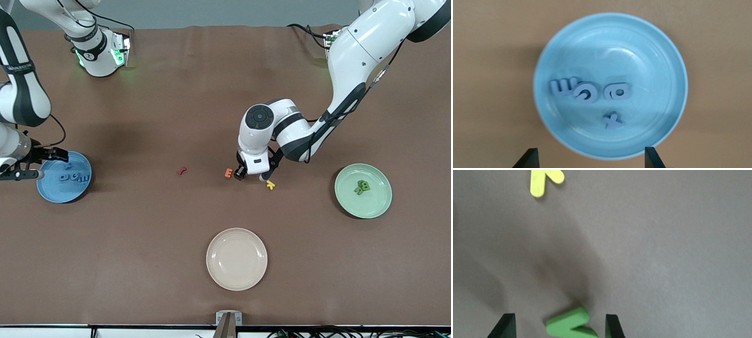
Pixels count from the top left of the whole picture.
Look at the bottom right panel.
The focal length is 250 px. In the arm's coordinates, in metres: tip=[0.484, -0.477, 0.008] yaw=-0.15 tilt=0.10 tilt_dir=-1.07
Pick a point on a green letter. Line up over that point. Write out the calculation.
Green letter: at (573, 333)
Spot straight below the gripper: (559, 330)
Offset right in the image ≈ 0.009 m
Offset up in the image ≈ -0.002 m
Image right, in the arm's axes = (cos(yaw), sin(yaw)) = (cos(-0.15), sin(-0.15)) = (0.989, -0.149)
Image up, in the arm's axes = (-sin(yaw), cos(yaw)) = (0.149, 0.989)
Move = offset right × image right + offset up × image up = 0.009 × (0.989, -0.149) + (-0.002) × (0.149, 0.989) = (0.009, -0.003) m
Goal = tip + move = (0.484, -0.477) + (0.009, -0.003) = (0.493, -0.480) m
Length of the move = √(0.009² + (-0.003)²) = 0.009 m
Lined up before the move (within 0.02 m)? 0.009 < 0.02, so yes
